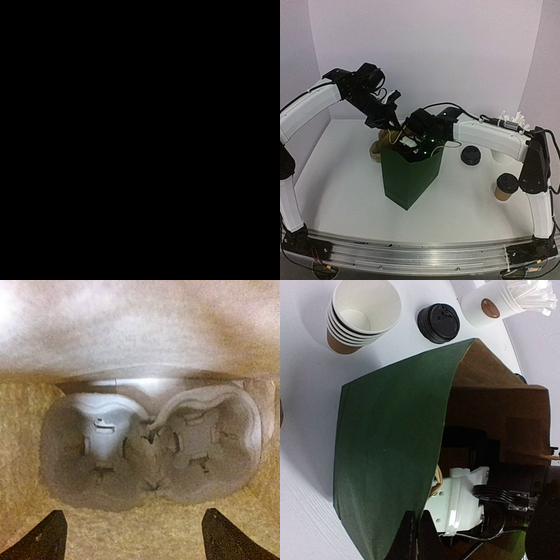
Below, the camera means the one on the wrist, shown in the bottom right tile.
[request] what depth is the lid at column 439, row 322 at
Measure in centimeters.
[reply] Close to 38 centimeters.
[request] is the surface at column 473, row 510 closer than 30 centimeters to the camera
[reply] yes
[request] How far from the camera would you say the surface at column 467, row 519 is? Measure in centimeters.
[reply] It's about 15 centimeters away.
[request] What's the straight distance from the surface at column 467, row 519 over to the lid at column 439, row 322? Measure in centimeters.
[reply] About 37 centimeters, straight-line.
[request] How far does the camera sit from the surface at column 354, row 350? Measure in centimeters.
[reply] Roughly 30 centimeters.
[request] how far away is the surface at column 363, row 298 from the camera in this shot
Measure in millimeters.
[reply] It's 243 millimeters away.
